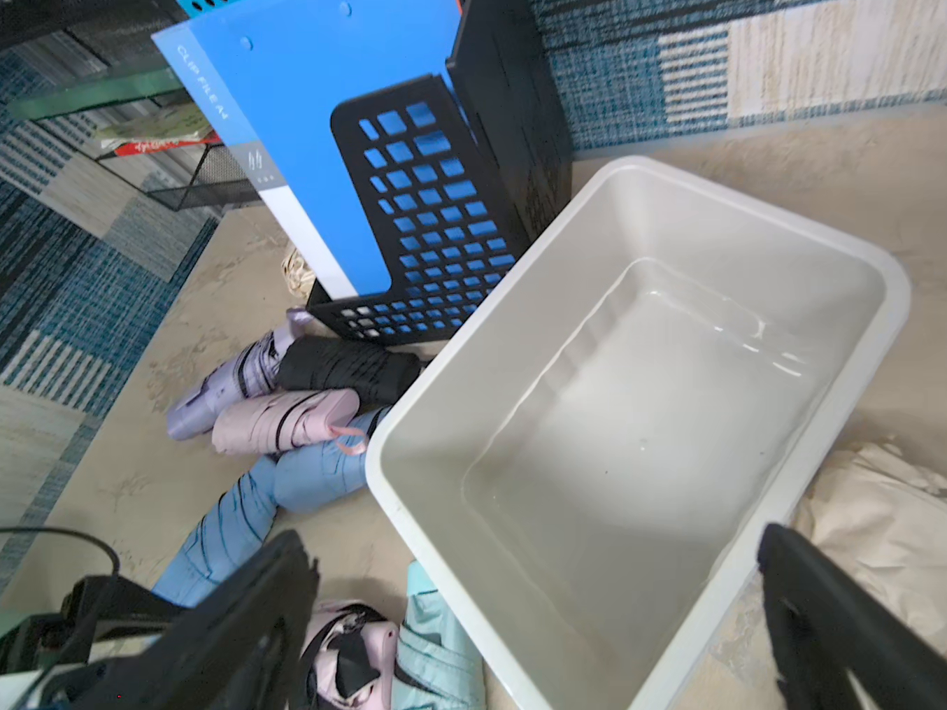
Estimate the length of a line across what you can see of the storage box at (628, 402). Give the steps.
Real size ≈ 29.2 cm
Edges: (475, 642), (759, 201)
Apparent size = √((759 − 475)² + (642 − 201)²) = 525 px
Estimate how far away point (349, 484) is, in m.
0.447
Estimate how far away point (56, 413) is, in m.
0.650
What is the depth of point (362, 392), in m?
0.490
